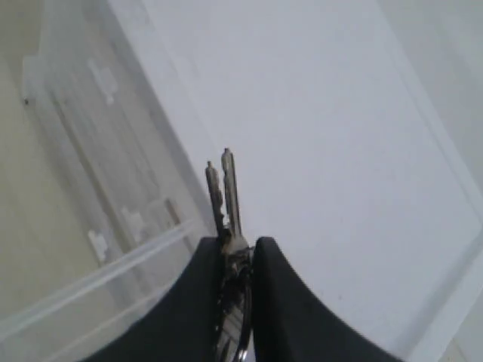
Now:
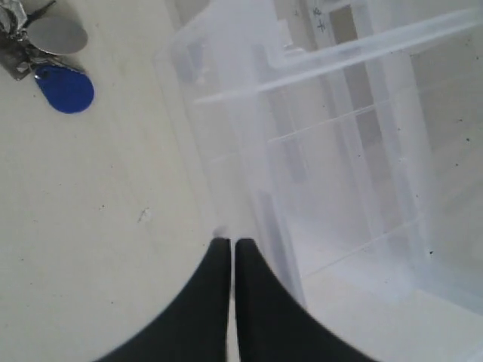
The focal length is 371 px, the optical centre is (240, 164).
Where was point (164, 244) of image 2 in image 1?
out of view
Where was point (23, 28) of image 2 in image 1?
out of view
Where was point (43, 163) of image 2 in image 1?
out of view
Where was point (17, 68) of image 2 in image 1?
out of view
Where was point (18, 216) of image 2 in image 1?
out of view
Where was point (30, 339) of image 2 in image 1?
out of view
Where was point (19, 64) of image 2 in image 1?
out of view
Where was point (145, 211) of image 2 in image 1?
out of view
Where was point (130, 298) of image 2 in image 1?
out of view
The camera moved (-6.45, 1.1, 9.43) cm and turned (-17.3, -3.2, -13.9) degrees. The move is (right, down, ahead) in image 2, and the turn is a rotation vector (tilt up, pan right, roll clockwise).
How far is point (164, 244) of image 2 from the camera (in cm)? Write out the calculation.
Match in image 1: out of view, so can't triangulate
Depth by eye ~ 31.1 cm
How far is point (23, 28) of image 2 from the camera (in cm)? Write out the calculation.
Match in image 1: out of view, so can't triangulate
Depth by eye ~ 25.3 cm
